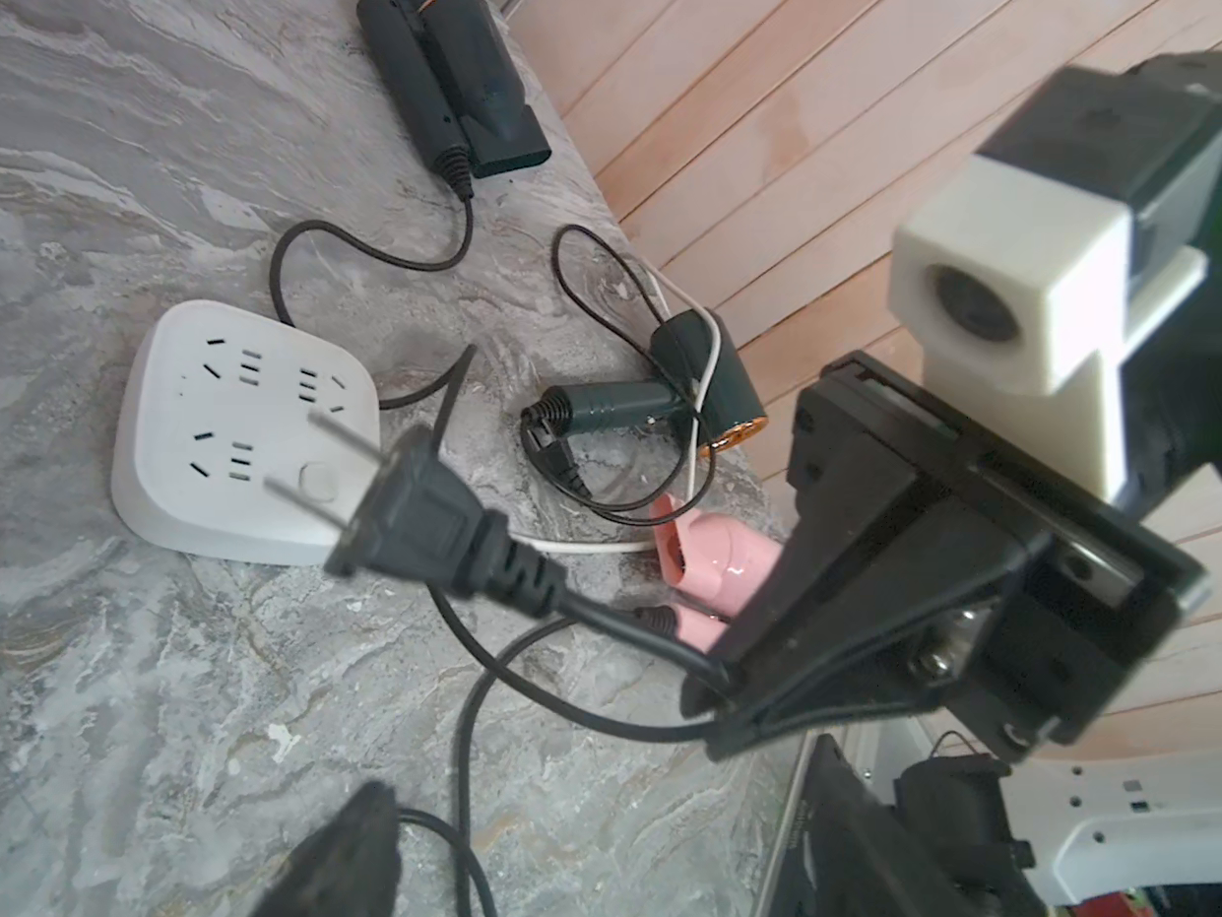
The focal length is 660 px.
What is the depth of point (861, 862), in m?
0.078
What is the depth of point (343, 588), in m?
0.300
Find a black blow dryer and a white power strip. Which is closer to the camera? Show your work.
Black blow dryer: pixel (429, 30), depth ≈ 47.9 cm
White power strip: pixel (232, 378), depth ≈ 26.9 cm
Depths: 26.9 < 47.9
Closer: white power strip
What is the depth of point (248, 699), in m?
0.254
